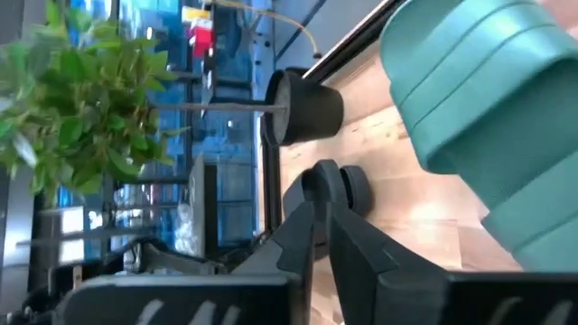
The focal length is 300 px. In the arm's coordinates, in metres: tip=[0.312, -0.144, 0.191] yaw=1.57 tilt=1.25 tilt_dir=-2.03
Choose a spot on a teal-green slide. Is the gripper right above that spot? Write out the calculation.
Teal-green slide: at (480, 55)
Going straight down, the gripper lands at: (556, 205)
Gap right in the picture ~ -0.018 m
Gap up in the picture ~ 0.087 m
Picture right, in the arm's axes = (cos(yaw), sin(yaw)) = (cos(1.57), sin(1.57)) = (0.001, 1.000)
Picture up, in the arm's axes = (-sin(yaw), cos(yaw)) = (-1.000, 0.001)
Move = gap right * picture right + gap up * picture up = -0.018 * (0.001, 1.000) + 0.087 * (-1.000, 0.001) = (-0.087, -0.018) m
New position = tip + move = (0.312, -0.144) + (-0.087, -0.018) = (0.225, -0.162) m
Length of the move = sqrt((-0.087)**2 + (-0.018)**2) = 0.089 m
Lined up (within 0.02 m)? 0.089 >= 0.02, so no
